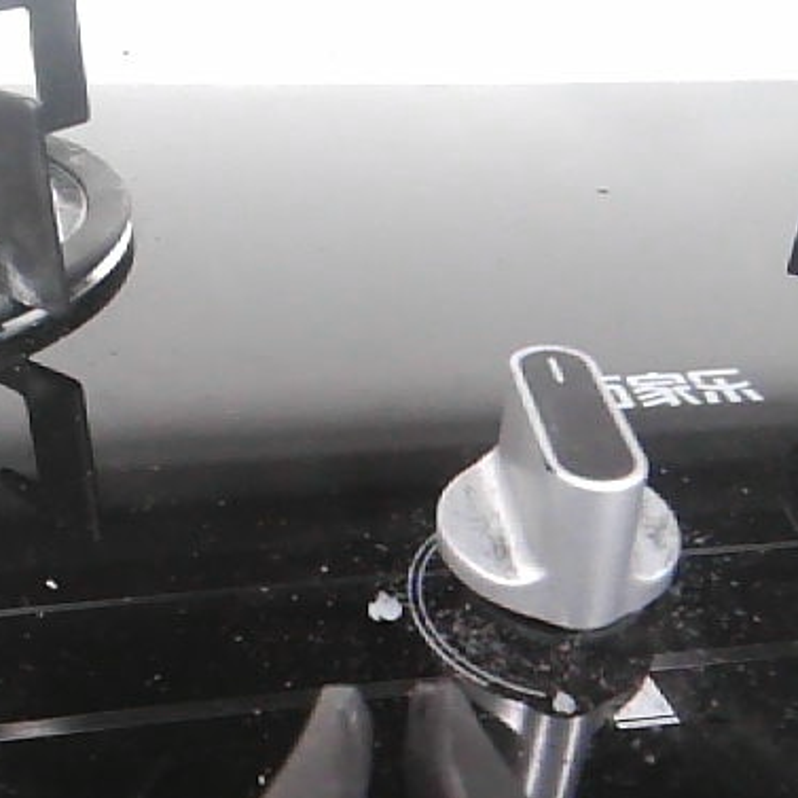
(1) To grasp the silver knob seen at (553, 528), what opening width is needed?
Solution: The silver knob seen at (553, 528) is approximately 0.036 meters in width.
